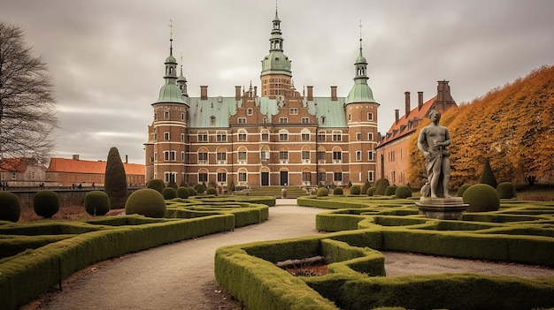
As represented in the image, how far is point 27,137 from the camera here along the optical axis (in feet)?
80.9

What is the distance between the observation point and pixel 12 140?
955 inches

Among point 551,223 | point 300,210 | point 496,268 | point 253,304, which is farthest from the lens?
point 300,210

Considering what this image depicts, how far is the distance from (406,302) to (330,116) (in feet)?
202

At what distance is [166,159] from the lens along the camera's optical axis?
6119 cm

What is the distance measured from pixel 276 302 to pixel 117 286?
14.8 feet

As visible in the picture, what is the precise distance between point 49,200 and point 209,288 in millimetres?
15226

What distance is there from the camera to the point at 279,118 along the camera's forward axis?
2527 inches

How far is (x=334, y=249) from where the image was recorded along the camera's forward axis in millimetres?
9695

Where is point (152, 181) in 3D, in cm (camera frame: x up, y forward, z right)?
(-205, 3238, -958)

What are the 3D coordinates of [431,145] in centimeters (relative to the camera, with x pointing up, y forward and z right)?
(34, 1455, 535)

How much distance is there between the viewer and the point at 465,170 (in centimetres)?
3812

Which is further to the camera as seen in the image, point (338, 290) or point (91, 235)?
point (91, 235)

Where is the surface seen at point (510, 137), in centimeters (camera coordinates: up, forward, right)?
(141, 3341, 1854)

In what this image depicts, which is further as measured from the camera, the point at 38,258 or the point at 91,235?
the point at 91,235

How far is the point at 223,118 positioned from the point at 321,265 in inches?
2264

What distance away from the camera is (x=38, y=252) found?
8.23 m

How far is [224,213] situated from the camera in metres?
18.0

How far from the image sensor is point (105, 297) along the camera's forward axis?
7691mm

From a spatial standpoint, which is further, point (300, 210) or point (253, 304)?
point (300, 210)

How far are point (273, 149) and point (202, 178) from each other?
38.6ft

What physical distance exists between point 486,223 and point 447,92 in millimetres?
43293

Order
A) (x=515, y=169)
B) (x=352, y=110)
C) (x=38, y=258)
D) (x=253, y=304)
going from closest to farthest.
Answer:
(x=253, y=304), (x=38, y=258), (x=515, y=169), (x=352, y=110)
